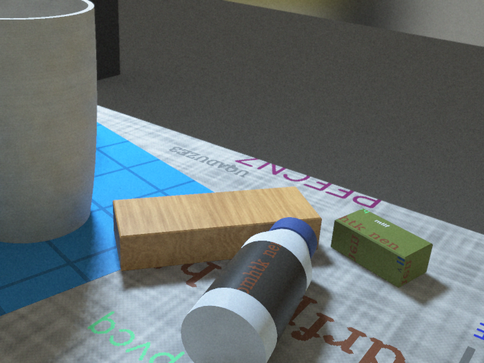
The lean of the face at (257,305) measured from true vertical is 59 degrees.
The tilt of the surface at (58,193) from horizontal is 83 degrees.
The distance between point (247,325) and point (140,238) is 111 mm.
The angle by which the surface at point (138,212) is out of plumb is 90 degrees.
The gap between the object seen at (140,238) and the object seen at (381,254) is 10 mm.
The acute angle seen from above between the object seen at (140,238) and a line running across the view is 16 degrees.
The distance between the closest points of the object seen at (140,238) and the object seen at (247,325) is 7 mm.
